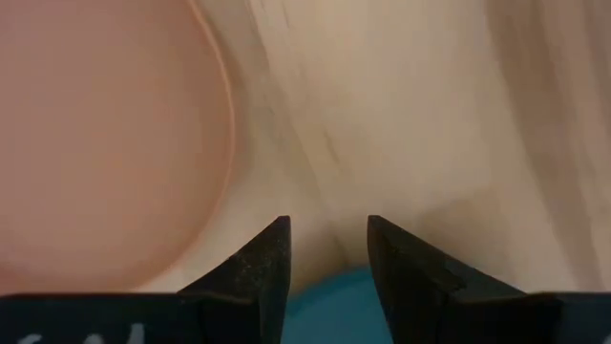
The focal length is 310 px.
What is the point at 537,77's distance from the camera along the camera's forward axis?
16.1 centimetres

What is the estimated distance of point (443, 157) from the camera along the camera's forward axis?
0.168 metres

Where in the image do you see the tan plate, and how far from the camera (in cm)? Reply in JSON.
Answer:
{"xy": [96, 143], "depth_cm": 16.1}

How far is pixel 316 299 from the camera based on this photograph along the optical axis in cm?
16.3

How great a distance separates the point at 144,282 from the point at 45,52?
12.7 centimetres

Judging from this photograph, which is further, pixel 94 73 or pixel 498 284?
pixel 94 73

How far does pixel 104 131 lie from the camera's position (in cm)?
16.0

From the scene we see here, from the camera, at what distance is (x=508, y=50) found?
15.8 cm

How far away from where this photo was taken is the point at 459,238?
17.8 cm

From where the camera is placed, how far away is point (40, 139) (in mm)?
160

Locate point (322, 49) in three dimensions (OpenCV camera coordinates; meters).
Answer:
(0.009, -0.063, 0.155)

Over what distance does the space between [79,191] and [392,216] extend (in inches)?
6.78

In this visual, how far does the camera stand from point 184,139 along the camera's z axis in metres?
0.162

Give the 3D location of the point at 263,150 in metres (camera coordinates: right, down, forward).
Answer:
(-0.021, -0.013, 0.165)

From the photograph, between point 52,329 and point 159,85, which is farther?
point 159,85

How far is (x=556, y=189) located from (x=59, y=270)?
0.286 metres

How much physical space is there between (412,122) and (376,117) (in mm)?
20

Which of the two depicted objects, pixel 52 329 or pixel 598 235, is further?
pixel 598 235
